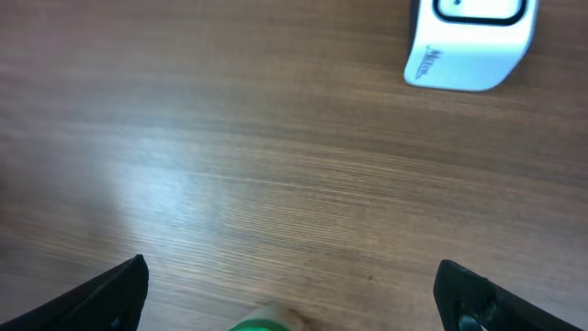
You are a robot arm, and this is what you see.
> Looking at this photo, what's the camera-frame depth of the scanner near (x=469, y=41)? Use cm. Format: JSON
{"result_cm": 24.8}
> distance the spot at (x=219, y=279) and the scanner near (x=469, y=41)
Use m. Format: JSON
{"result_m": 0.296}
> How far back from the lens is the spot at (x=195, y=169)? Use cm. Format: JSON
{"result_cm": 29.8}
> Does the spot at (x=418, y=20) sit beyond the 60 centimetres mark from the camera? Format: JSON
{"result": false}
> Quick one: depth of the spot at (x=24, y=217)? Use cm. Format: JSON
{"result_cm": 29.8}
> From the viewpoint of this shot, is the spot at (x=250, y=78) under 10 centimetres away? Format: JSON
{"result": false}
